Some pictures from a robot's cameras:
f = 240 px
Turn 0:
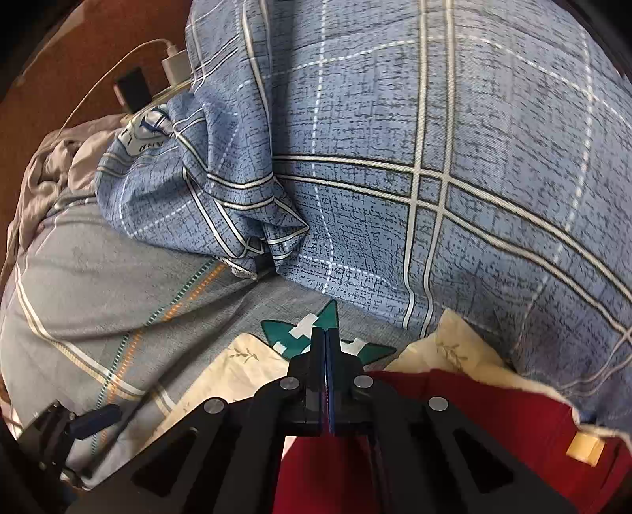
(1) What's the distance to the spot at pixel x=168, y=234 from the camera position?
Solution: 17.3 cm
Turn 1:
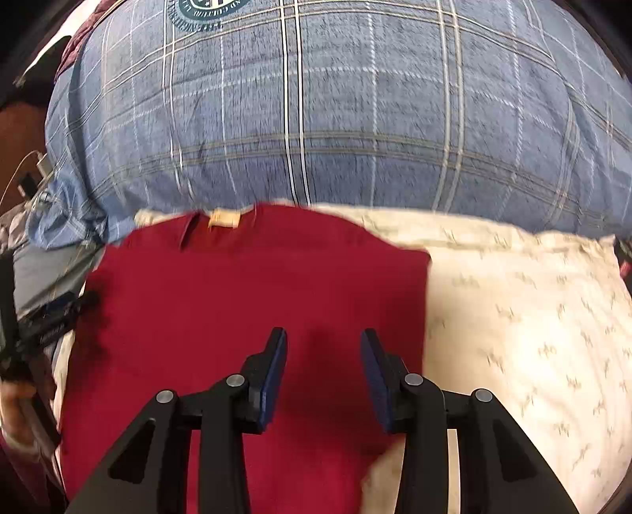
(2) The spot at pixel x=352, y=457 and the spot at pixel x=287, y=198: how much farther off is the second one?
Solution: 15.1 cm
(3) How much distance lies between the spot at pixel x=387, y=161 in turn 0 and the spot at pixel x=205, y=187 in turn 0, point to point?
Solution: 13.3 cm
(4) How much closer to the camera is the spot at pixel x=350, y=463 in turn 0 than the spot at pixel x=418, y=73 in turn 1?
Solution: 7.1 cm
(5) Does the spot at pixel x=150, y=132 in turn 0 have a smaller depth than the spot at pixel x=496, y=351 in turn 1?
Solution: no
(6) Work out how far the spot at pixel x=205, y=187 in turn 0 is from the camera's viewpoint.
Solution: 16.3 cm
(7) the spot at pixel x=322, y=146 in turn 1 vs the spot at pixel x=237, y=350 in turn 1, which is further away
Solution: the spot at pixel x=322, y=146 in turn 1
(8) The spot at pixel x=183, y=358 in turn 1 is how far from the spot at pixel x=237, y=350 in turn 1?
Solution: 4.6 cm
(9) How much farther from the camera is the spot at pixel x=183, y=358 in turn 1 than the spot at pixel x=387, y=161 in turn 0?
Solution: 4.2 cm
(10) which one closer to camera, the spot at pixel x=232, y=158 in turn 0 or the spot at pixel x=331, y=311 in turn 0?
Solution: the spot at pixel x=232, y=158 in turn 0
